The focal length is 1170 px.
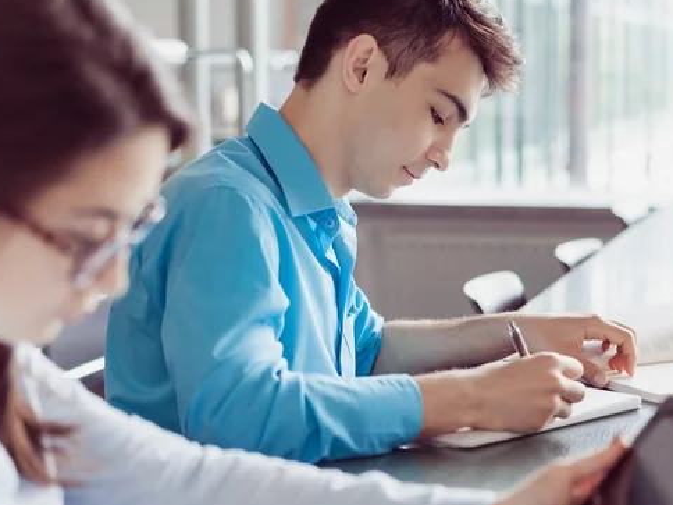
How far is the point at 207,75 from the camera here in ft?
12.3

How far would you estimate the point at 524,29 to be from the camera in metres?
3.89

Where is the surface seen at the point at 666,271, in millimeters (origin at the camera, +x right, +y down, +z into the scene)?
(668, 39, 2380)

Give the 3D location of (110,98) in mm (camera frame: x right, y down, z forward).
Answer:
(-148, -101, 768)

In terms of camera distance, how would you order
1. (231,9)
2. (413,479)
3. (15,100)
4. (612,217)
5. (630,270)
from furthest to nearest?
(231,9)
(612,217)
(630,270)
(413,479)
(15,100)

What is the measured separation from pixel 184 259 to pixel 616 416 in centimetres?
54

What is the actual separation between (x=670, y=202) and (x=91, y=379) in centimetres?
260

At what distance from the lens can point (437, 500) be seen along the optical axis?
0.98m

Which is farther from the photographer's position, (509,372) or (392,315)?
(392,315)

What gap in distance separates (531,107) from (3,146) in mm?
3374

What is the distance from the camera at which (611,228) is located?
3.58 m

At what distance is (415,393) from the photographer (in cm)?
125

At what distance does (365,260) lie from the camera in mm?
3854

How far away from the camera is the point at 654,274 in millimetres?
2345

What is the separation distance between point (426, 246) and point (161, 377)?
245 cm

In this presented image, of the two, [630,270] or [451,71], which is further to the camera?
[630,270]

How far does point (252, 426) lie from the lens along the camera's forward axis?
1.20m

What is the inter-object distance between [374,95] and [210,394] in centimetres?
52

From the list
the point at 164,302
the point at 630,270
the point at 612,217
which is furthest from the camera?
the point at 612,217

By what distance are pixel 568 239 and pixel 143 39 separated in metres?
2.95

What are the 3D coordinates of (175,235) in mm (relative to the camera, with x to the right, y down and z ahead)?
(-183, -19, 1337)

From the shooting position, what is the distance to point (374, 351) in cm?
179

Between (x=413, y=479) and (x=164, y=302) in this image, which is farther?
(x=164, y=302)
